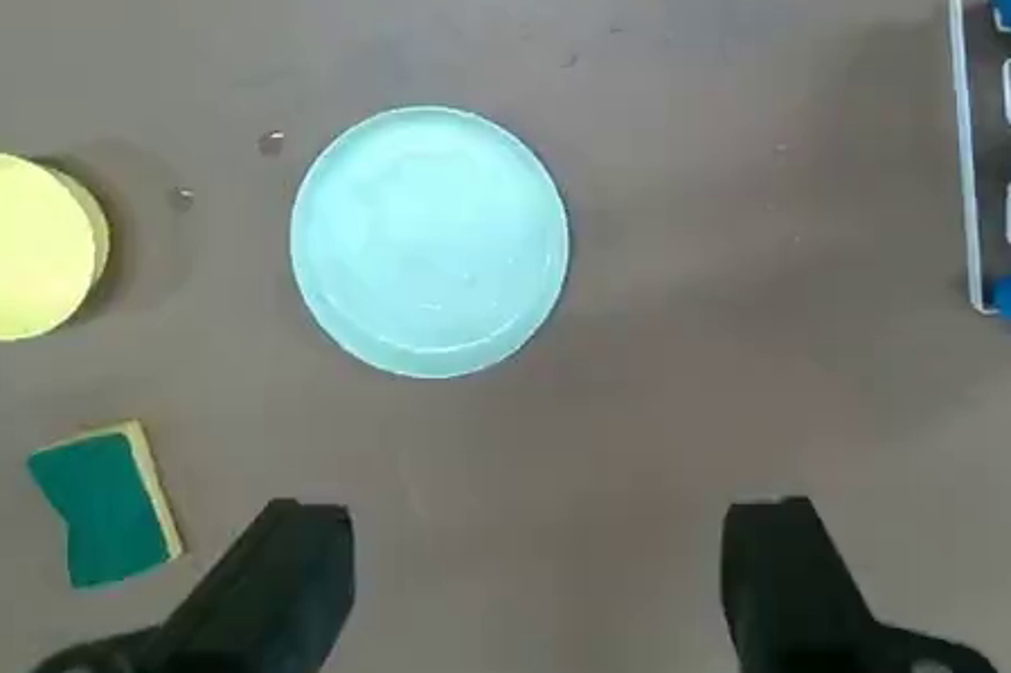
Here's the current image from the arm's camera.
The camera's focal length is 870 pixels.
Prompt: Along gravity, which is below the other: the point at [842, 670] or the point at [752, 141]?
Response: the point at [752, 141]

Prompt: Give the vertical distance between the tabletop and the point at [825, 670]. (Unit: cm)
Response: 51.2 centimeters

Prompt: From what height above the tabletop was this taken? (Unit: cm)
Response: 59.6 centimeters

